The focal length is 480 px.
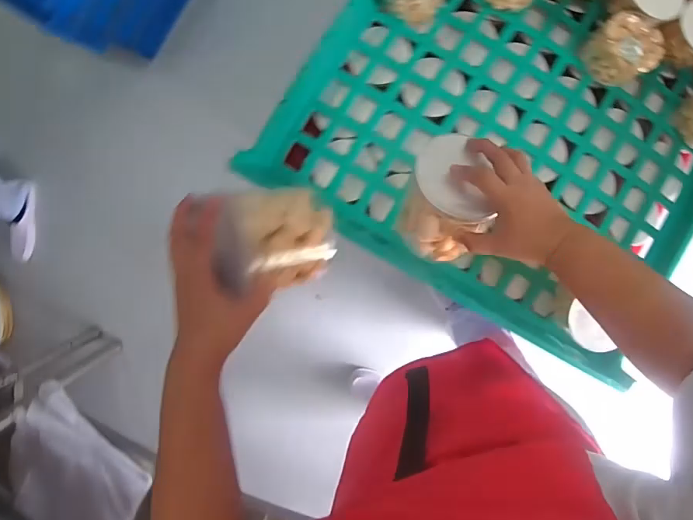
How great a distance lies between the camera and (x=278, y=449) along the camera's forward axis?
136.0 cm

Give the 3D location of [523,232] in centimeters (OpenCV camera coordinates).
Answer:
(16.3, -2.6, 42.0)

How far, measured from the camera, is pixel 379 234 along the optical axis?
720mm

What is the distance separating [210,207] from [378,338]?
808mm

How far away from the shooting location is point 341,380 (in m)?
1.22

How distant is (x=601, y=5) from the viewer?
2.037ft

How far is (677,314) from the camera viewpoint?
332mm

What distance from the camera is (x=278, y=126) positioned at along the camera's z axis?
0.67 meters

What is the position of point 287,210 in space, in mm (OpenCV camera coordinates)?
(-54, -43, 428)

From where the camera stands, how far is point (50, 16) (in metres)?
0.76

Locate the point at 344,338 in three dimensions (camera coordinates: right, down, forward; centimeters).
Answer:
(-0.9, 19.5, 118.4)

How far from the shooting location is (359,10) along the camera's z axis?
25.86 inches

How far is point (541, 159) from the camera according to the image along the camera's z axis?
27.52 inches

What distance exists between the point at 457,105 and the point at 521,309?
13.37 inches

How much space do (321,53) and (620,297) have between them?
0.53m
